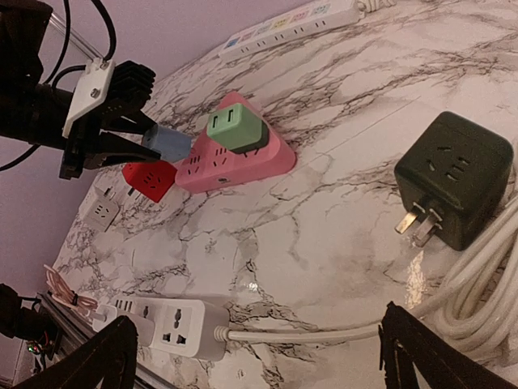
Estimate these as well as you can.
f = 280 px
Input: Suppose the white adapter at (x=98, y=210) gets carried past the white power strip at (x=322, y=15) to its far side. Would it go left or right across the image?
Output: Right
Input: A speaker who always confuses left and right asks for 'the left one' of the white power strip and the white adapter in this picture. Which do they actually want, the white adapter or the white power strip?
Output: The white power strip
